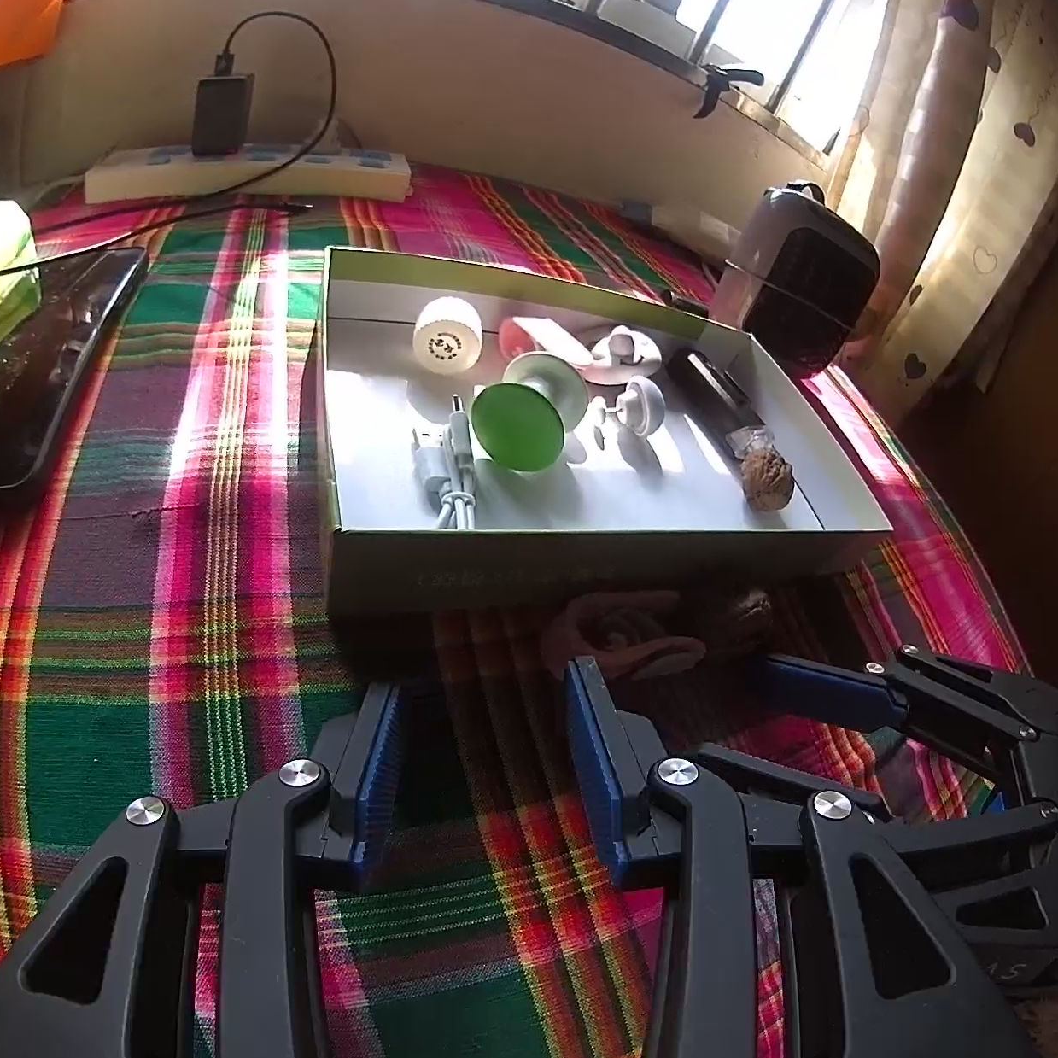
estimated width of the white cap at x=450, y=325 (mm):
26
